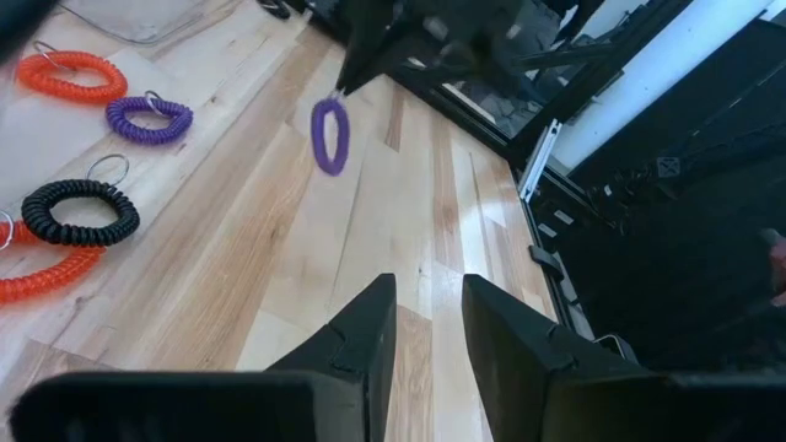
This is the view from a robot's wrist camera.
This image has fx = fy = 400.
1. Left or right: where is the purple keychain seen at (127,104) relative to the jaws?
I'd say left.
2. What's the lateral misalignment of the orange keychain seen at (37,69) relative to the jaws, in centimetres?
23.6 cm to the left, approximately.
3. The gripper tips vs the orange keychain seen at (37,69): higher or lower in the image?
In the image, the gripper tips appear lower than the orange keychain seen at (37,69).
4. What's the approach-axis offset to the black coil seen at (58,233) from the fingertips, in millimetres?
Still 72 mm.
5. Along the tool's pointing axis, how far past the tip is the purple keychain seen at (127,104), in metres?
0.186 m ahead.
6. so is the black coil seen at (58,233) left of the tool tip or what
yes
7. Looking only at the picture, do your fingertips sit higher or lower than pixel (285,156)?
The fingertips are lower in the picture.
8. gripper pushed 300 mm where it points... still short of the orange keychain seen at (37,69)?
no
